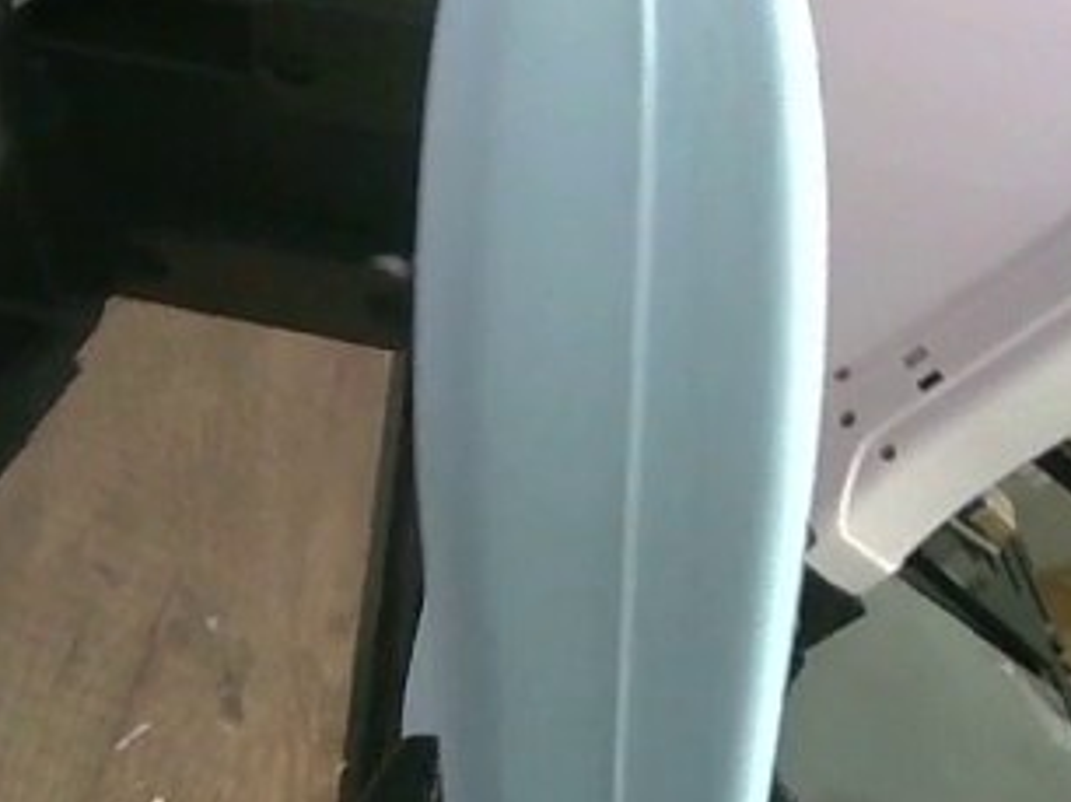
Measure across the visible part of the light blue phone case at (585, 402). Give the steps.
Actual size ≈ 1.8 cm
Edge pixels: (416, 400), (821, 407)
Size in the image = √((821 − 416)² + (407 − 400)²) = 405 px
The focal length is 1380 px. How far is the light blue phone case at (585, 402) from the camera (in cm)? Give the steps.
Distance from the camera = focal length × actual size / size in the image = 1380 × 1.8 / 405 = 6.1 cm
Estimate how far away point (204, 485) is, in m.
0.51
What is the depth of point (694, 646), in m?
0.06
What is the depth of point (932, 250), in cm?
81.1
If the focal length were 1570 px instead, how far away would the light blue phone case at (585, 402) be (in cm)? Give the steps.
Distance from the camera = focal length × actual size / size in the image = 1570 × 1.8 / 405 = 7.0 cm
